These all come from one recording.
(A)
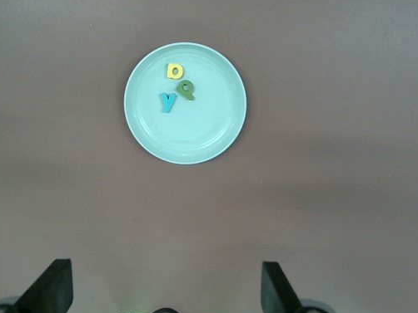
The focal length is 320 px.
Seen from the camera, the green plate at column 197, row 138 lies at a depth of 560 millimetres.
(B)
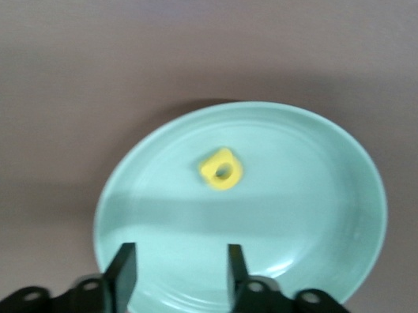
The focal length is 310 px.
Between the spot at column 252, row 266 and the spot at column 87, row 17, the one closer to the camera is the spot at column 87, row 17.
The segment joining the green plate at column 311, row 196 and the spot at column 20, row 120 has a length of 206 millimetres.
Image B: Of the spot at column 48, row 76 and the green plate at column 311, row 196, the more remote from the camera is the green plate at column 311, row 196.
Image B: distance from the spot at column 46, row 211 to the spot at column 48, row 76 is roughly 97 millimetres
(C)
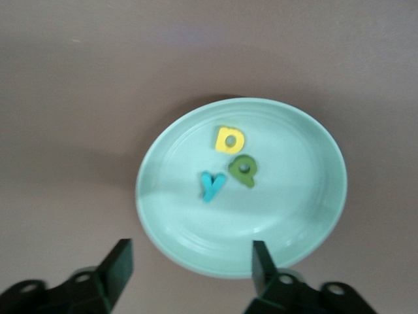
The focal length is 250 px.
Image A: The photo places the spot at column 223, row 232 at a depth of 622 millimetres.
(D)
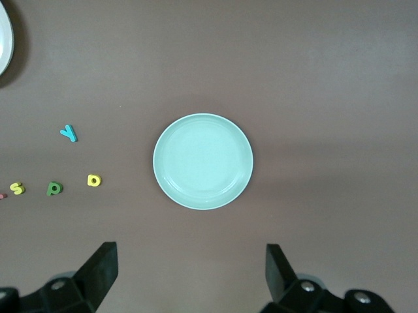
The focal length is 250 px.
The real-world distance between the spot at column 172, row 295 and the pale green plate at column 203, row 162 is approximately 340 millimetres.
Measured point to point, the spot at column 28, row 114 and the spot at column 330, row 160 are 624 millimetres apart.
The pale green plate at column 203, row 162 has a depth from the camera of 524 millimetres.
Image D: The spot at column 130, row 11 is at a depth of 459 millimetres.
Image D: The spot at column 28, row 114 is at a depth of 498 millimetres.
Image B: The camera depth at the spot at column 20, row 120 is 193 millimetres.
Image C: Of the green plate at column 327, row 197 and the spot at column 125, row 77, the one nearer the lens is the spot at column 125, row 77.
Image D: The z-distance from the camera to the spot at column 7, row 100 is 491 millimetres.
